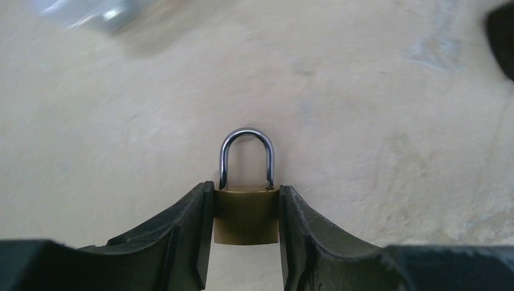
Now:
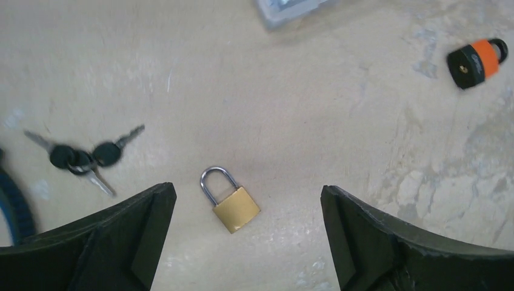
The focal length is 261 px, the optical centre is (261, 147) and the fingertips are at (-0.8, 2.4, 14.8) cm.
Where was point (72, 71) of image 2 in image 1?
out of view
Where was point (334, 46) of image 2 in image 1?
[240, 39]
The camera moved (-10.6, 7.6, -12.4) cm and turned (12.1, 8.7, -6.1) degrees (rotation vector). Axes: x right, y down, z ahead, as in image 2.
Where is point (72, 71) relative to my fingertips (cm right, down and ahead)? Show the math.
In image 1: out of view, so can't triangulate
Estimated depth ≈ 24.1 cm
Right of the camera ≈ -17.7 cm
Down from the camera ≈ -7.1 cm
Offset = (right, down, depth) − fingertips = (-17.7, -7.1, 24.1) − (-0.8, 2.4, 14.8) = (-16.9, -9.5, 9.3) cm
If I closed now, would that point be between the fingertips? no
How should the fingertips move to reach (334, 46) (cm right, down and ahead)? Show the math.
In image 1: (240, 39)
Lens distortion: small
Corrected for the turn = (240, 39) rotated by (-12.1, -8.7, 6.1) degrees = (210, 94)
Parallax in x = 210 − 334 = -124 px
Pixels from centre = 210 − 261 = -51 px
Depth = (focal length × move right − pixels from centre × move ahead) ÷ parallax = (261 × (-10.6) − (-51) × (-12.4)) ÷ (-124) = (-2766.6 − 632.4) ÷ (-124) = -3399 ÷ (-124) = 27.4 cm
Right of the camera = (x − centre x) × depth ÷ focal length = (334 − 261) × 27.4 ÷ 261 = 7.7 cm
Down from the camera = (y − centre y) × depth ÷ focal length = (46 − 147) × 27.4 ÷ 261 = -10.6 cm
Offset = (right, down, depth) − fingertips = (7.7, -10.6, 27.4) − (-0.8, 2.4, 14.8) = (8.5, -13.0, 12.6) cm
If I closed now, would that point be between the fingertips? no
